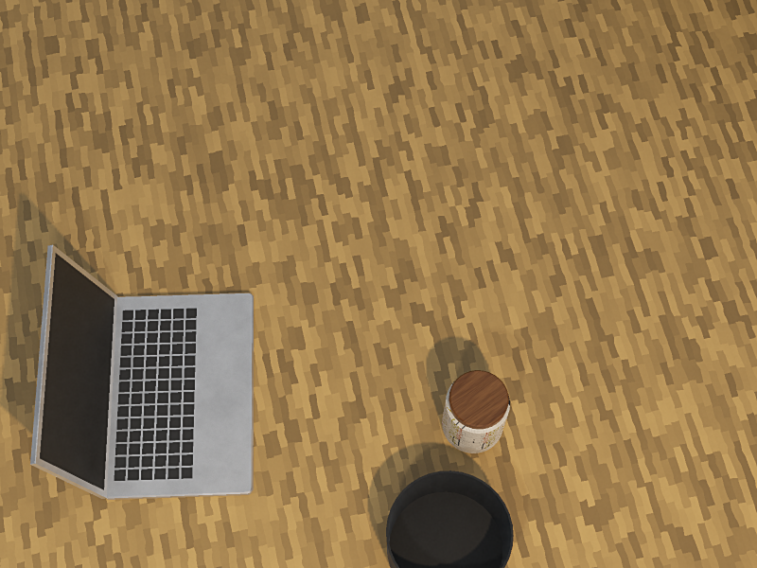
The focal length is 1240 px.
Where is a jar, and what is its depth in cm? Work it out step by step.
Position in the image: (475, 411)
Edge pixels: (446, 401), (504, 421)
Size in pixels = √((504 − 446)² + (421 − 401)²) = 61 px
Actual size ≈ 8.4 cm
Depth = focal length × actual size / size in pixels = 1240 × 8.4 / 61 = 170.8 cm
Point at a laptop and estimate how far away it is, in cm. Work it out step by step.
Position in the image: (143, 389)
Edge pixels: (139, 498), (156, 296)
Size in pixels = √((156 − 139)² + (498 − 296)²) = 203 px
Actual size ≈ 30.9 cm
Depth = focal length × actual size / size in pixels = 1240 × 30.9 / 203 = 188.7 cm
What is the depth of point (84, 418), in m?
1.73
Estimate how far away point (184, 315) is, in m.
1.87
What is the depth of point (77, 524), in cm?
175.0
